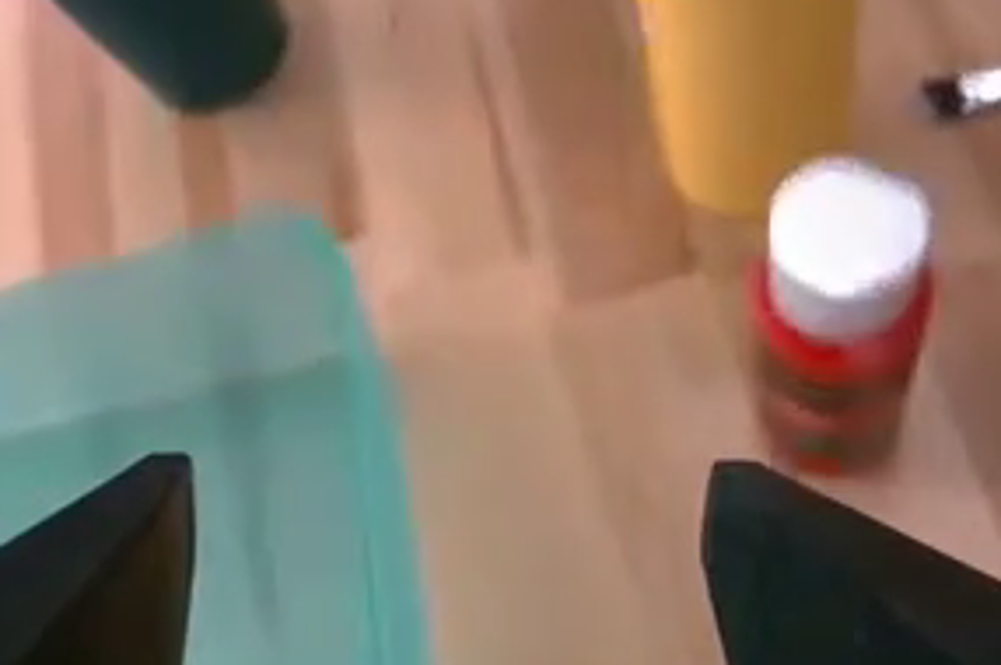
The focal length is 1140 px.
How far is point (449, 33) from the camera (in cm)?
37.8
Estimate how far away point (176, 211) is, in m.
0.382
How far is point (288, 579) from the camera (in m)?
0.313
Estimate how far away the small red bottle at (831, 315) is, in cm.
20.8
